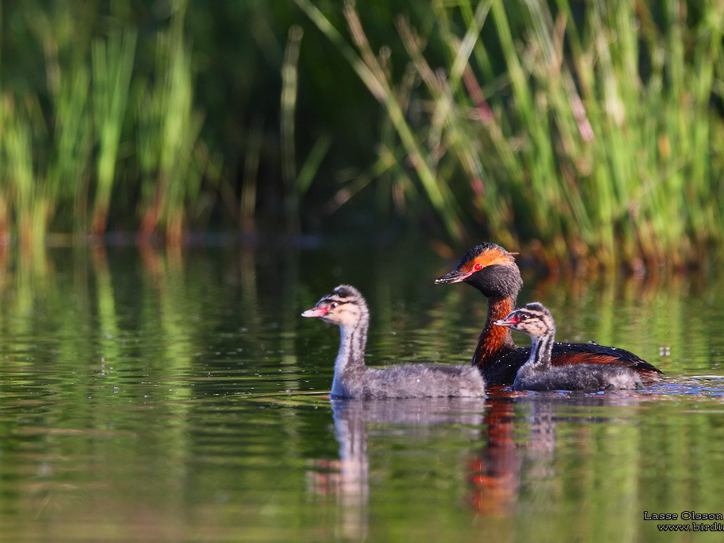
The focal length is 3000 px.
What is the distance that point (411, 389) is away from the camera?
16047 millimetres

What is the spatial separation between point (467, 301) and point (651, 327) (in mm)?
6048

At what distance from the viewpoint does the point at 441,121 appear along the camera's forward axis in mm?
28108

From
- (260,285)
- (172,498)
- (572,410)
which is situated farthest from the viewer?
(260,285)

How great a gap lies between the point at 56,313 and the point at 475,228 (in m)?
10.4

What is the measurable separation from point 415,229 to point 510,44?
20.8 m

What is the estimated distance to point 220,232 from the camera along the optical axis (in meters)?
47.9

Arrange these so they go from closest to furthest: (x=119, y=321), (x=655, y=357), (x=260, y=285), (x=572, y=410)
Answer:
1. (x=572, y=410)
2. (x=655, y=357)
3. (x=119, y=321)
4. (x=260, y=285)

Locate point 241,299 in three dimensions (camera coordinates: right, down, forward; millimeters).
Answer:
(-1163, 270, 29048)

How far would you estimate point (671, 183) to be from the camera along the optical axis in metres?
29.2

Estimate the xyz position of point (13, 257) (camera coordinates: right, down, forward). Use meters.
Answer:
(-4.46, -0.18, 38.29)

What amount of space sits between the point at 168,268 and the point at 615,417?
70.4 ft

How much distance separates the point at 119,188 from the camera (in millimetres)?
46129

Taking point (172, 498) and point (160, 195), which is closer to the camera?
point (172, 498)

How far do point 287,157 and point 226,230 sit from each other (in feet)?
33.7

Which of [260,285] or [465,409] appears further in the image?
[260,285]

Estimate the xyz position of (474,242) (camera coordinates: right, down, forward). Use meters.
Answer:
(1.26, -0.33, 33.72)

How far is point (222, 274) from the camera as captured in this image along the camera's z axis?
3453 cm

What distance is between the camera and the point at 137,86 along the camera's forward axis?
138 ft

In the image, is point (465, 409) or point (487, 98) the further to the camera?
point (487, 98)

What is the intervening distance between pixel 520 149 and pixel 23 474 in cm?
1918

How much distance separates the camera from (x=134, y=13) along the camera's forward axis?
4513 cm

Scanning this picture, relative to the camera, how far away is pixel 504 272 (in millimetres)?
19405
